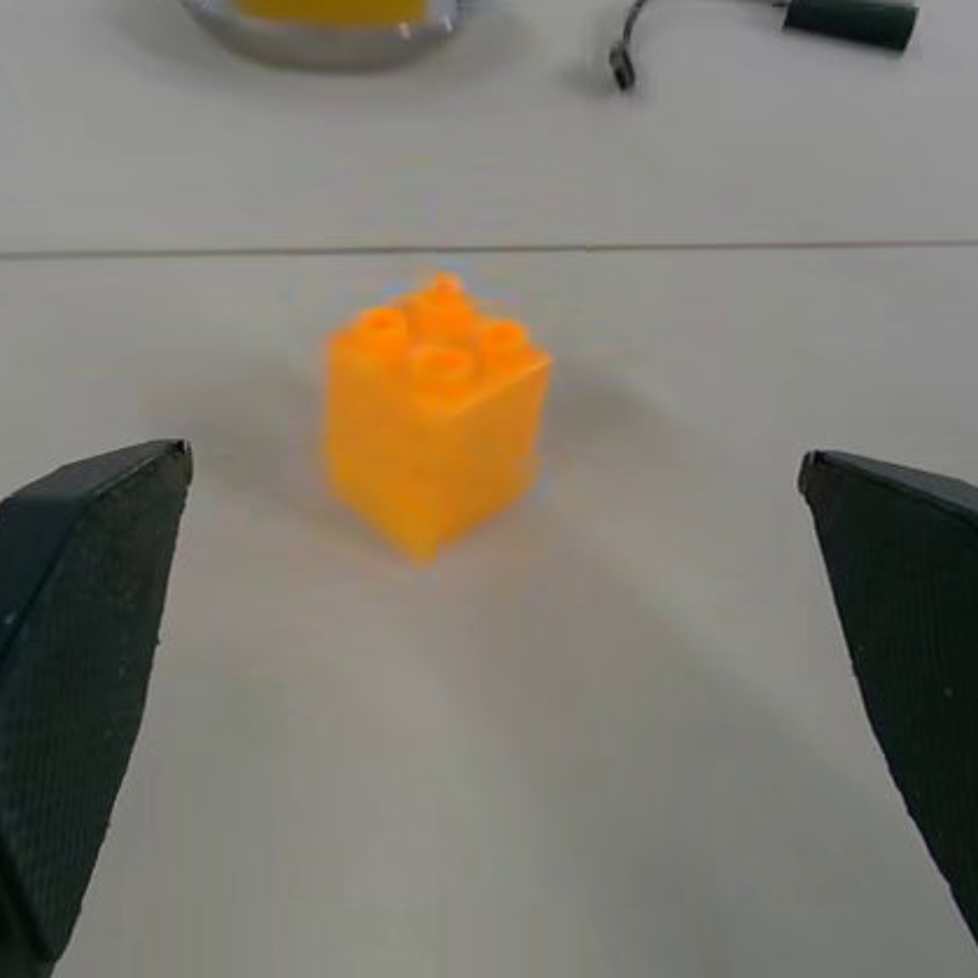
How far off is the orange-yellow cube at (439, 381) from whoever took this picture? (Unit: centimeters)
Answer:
That's 18.1cm.
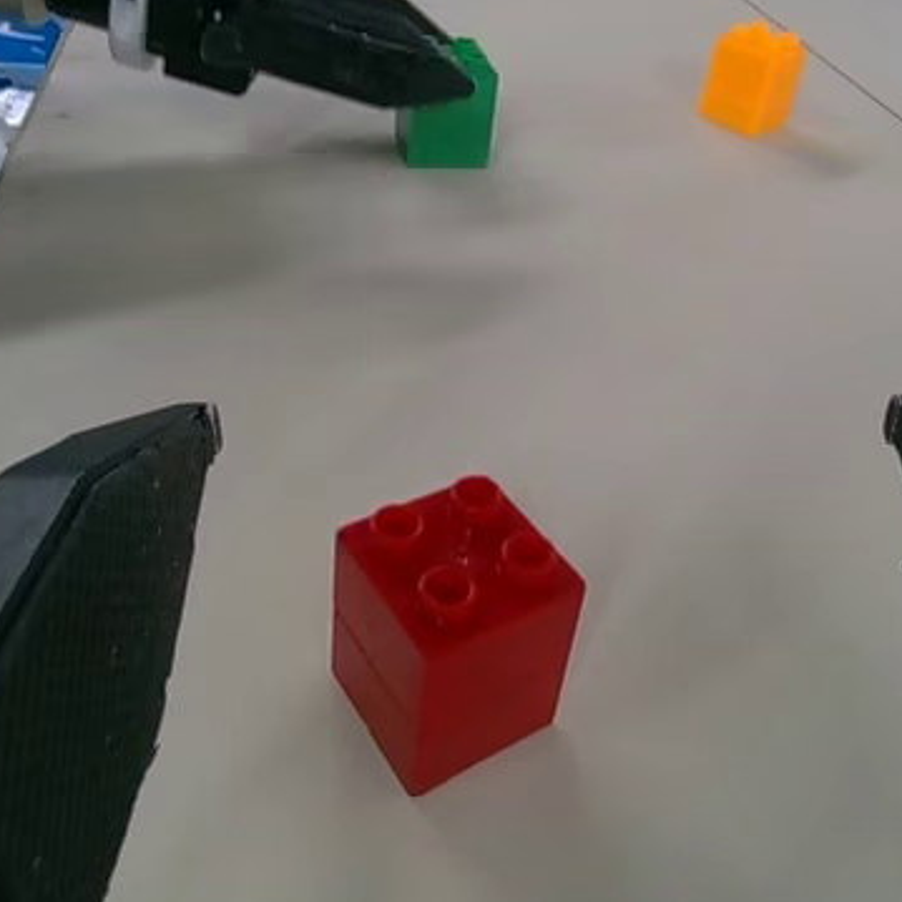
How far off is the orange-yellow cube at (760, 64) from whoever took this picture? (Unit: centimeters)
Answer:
That's 43.9cm.
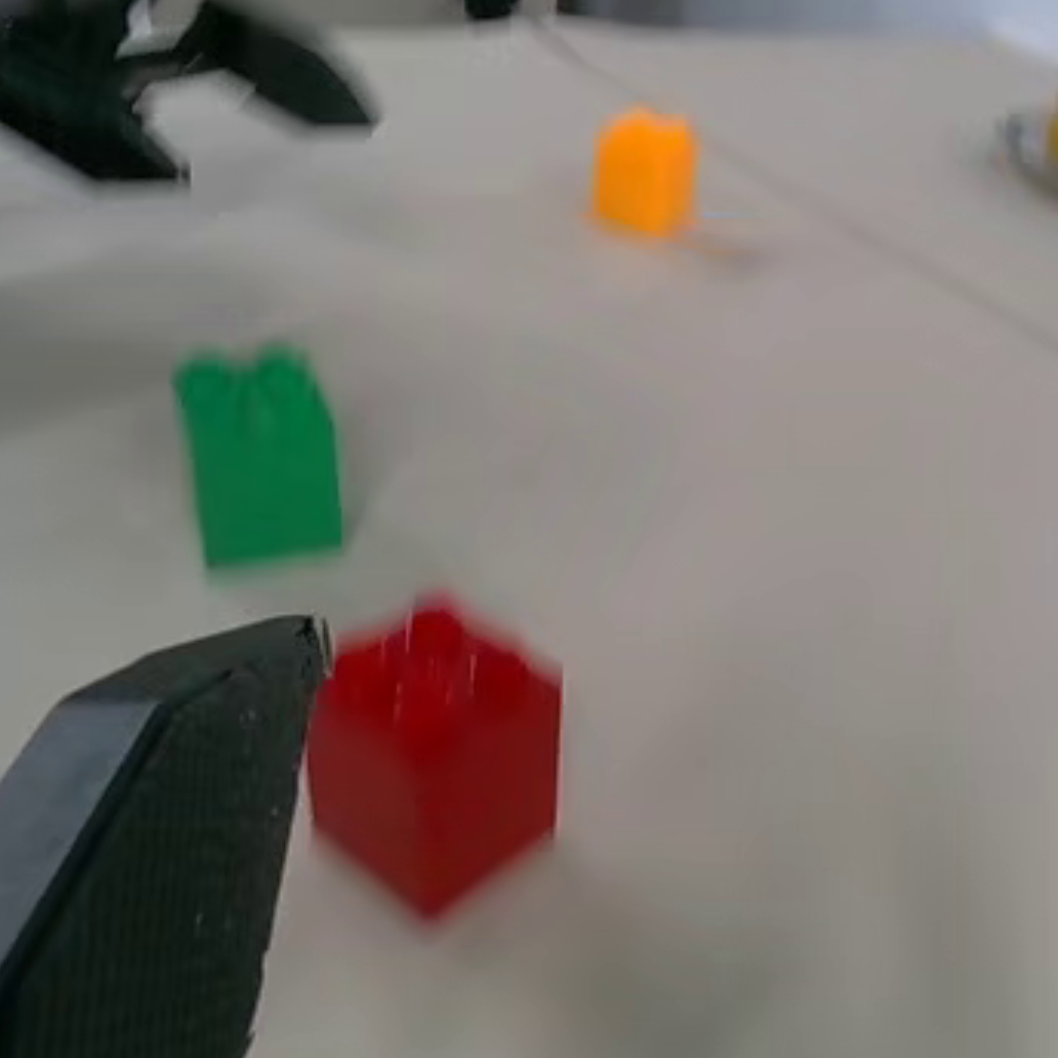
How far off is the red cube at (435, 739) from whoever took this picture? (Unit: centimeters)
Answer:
That's 18.6cm.
